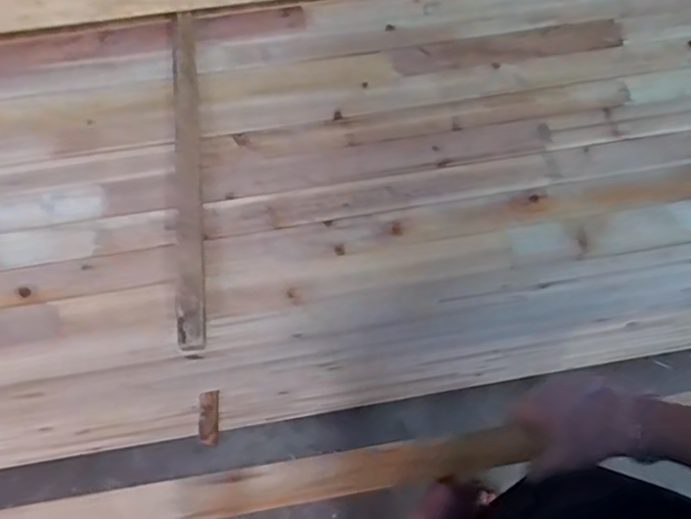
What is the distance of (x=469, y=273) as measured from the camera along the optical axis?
0.611 m

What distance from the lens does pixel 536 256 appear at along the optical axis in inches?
23.91

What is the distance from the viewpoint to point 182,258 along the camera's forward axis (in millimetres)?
586

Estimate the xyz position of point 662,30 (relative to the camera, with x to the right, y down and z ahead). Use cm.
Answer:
(35.5, -25.6, 68.7)

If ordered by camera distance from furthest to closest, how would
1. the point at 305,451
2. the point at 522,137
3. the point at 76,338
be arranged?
1. the point at 305,451
2. the point at 522,137
3. the point at 76,338

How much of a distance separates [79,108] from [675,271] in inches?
27.54

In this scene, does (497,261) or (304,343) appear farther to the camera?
(304,343)

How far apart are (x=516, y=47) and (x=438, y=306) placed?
0.997ft

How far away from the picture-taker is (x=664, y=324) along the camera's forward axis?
3.409ft

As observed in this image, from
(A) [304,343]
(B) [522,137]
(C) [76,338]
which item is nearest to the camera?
(C) [76,338]

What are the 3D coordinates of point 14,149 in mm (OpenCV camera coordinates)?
(-358, -119, 663)

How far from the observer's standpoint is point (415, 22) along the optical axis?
0.722 metres

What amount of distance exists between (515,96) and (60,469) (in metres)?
1.116

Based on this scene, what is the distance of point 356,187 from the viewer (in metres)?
0.634

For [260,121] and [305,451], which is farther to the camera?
[305,451]

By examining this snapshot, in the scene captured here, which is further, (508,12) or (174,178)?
(508,12)

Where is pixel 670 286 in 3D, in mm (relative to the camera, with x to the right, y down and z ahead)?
(416, 34, 782)

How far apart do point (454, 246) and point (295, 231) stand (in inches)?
6.32

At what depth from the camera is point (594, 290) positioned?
736 mm

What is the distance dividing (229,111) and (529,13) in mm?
364

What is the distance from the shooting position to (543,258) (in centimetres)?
60.8

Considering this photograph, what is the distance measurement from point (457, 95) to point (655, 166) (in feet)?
0.721

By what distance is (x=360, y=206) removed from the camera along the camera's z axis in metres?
0.625
